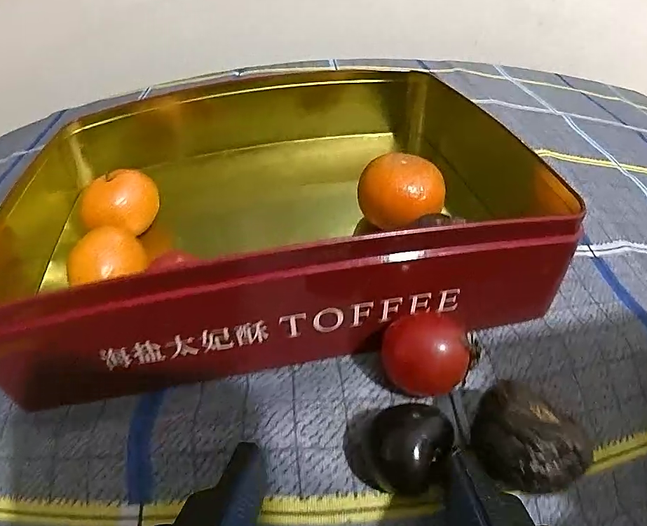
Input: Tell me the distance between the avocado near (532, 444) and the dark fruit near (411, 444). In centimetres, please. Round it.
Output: Around 3 centimetres.
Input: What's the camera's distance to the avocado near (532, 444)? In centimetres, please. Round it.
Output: 10 centimetres from the camera.
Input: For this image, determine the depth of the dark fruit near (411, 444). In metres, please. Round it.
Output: About 0.10 metres from the camera.
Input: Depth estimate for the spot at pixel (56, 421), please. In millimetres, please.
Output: Looks like 132 millimetres.
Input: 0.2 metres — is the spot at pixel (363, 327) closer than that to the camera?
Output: yes
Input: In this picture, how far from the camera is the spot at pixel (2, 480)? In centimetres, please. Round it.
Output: I'd estimate 11 centimetres.
